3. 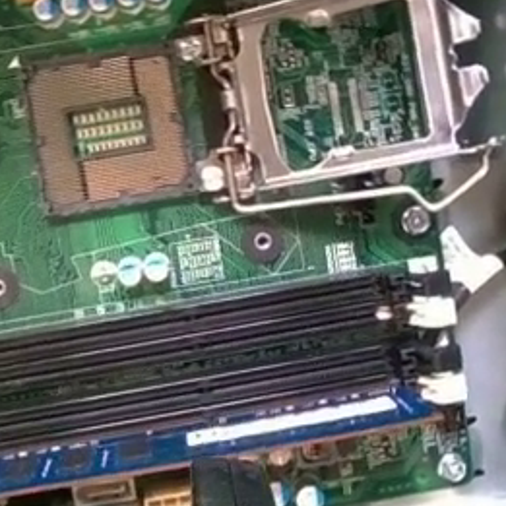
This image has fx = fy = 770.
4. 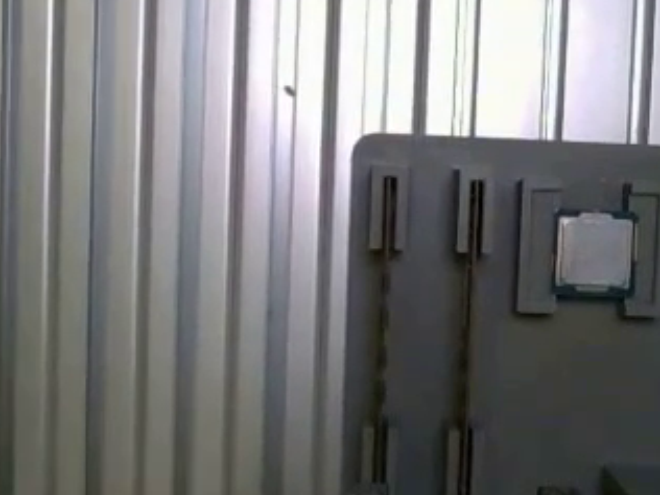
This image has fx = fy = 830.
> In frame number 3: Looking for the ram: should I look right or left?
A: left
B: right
A
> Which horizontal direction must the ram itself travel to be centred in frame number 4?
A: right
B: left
B
